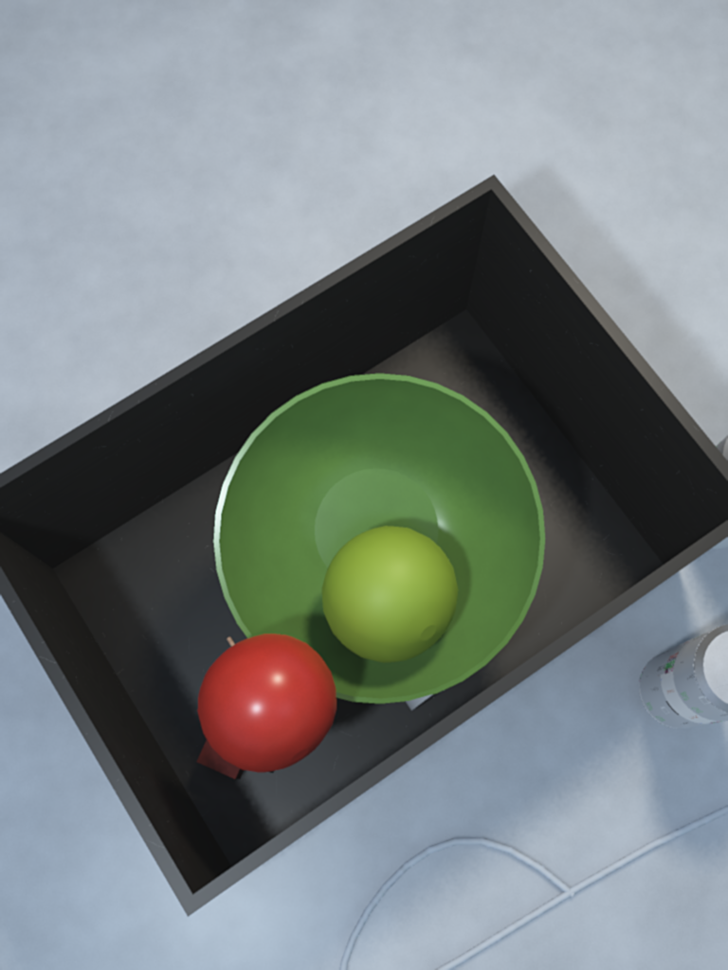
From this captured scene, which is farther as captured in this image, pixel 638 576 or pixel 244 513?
pixel 638 576

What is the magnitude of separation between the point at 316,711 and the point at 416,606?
0.085 meters

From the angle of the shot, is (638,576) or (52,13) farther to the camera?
(52,13)

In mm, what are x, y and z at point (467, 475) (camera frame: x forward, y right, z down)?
(647, 65, -6)

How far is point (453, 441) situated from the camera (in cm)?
63.9

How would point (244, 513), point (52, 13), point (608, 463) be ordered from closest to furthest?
point (244, 513) → point (608, 463) → point (52, 13)

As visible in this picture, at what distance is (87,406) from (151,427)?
16.4cm

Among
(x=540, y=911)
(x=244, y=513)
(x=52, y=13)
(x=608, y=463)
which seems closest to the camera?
(x=244, y=513)

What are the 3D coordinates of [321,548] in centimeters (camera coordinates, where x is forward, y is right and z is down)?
(66.0, -2.7, 4.1)

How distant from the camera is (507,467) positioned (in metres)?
0.620

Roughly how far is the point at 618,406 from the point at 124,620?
1.212 ft

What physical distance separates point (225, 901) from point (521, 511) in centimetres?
32.5

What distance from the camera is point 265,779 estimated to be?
699 millimetres

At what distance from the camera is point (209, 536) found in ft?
2.450

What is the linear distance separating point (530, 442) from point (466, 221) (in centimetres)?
18.5

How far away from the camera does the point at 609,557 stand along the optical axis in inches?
29.20

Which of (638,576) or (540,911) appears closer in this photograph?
(540,911)

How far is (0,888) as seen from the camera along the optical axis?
0.683 metres

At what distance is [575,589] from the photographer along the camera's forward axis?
73.5 centimetres

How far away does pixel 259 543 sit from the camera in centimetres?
64.0

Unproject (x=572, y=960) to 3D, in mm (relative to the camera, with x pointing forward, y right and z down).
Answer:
(670, 135, 309)

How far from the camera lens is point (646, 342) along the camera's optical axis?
2.599 ft

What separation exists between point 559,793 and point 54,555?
384mm
